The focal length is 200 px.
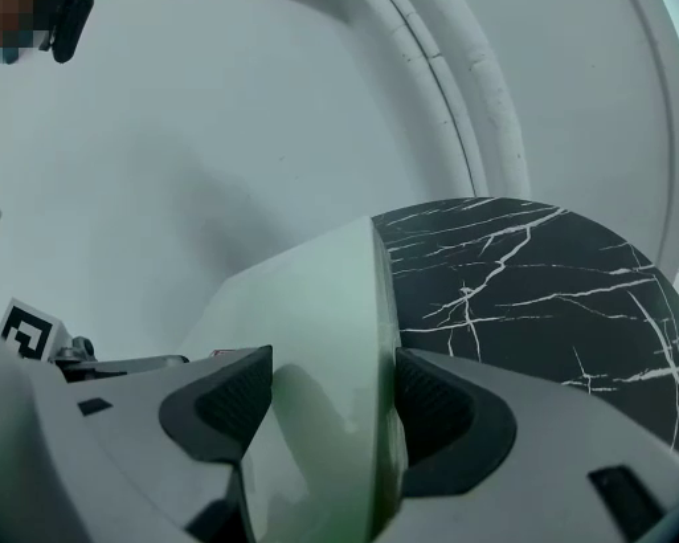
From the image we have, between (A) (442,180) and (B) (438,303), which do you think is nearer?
(B) (438,303)

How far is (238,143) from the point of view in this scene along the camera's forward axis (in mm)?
473

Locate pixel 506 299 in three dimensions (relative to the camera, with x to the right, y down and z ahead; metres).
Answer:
(0.153, 0.029, 0.154)

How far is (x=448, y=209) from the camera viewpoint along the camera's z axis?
0.37 metres

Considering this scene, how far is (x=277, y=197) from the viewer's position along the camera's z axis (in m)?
0.56

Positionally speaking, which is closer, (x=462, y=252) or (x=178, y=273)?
(x=462, y=252)

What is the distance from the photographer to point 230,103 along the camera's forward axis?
0.43 m

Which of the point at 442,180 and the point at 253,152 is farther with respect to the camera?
the point at 442,180

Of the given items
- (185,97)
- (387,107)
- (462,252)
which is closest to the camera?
(462,252)

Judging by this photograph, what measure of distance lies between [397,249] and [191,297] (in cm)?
55.8

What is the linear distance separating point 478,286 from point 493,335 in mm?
64

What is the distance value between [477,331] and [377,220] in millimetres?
414

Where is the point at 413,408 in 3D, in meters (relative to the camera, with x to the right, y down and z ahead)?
(0.032, 0.059, 0.075)

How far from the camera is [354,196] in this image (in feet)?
2.26

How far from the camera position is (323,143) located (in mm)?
596

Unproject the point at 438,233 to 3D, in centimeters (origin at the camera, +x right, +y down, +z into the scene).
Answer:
(16.7, -6.1, 31.2)

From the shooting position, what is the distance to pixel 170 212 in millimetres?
421

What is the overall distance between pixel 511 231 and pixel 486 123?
41.8 centimetres

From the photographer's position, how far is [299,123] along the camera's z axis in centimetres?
54.3

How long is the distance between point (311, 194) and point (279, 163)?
13.9 centimetres

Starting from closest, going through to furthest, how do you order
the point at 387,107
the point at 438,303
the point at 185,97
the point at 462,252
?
the point at 438,303, the point at 462,252, the point at 185,97, the point at 387,107

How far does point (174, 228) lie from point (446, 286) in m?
0.62

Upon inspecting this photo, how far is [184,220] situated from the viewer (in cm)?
44.6
